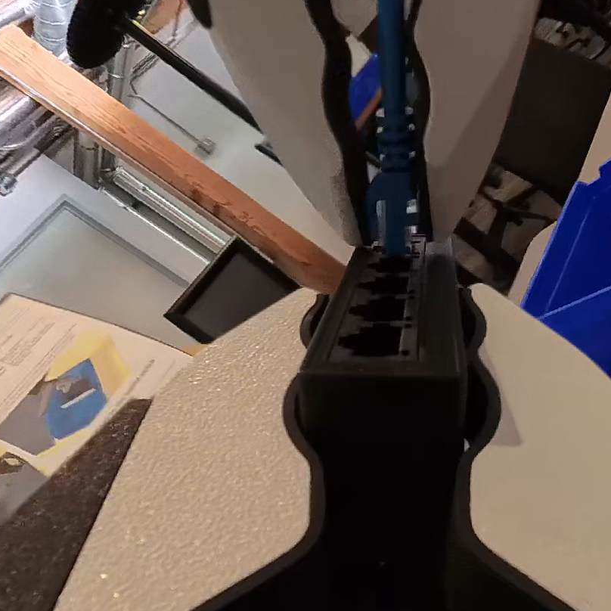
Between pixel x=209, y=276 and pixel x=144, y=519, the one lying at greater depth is pixel x=209, y=276.
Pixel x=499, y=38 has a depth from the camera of 11.7cm.
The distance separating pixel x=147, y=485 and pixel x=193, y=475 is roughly 0.6cm.
